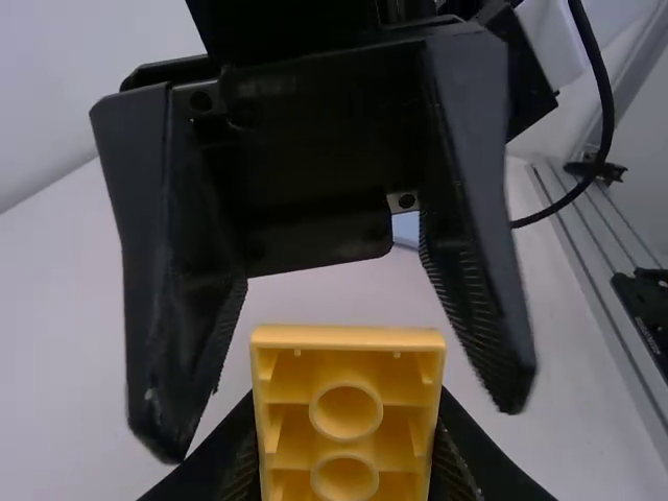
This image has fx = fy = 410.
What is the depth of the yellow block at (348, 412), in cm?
7.4
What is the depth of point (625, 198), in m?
0.848
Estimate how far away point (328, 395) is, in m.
0.077
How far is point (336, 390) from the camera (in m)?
0.077
